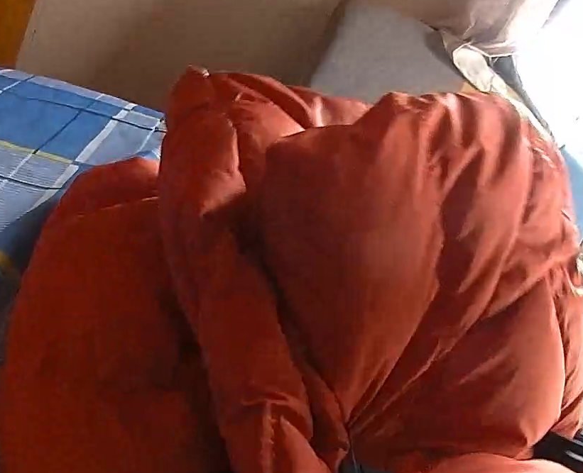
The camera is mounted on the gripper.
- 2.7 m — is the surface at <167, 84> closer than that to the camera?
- Yep
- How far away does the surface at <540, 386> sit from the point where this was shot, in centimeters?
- About 12.4 cm from the camera.
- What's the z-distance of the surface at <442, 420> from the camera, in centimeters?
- It's 11.8 cm away.
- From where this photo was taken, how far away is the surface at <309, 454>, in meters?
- Approximately 0.081 m.
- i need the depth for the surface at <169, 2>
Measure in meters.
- It's roughly 1.166 m from the lens.
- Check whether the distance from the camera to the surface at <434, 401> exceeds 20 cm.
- Nope
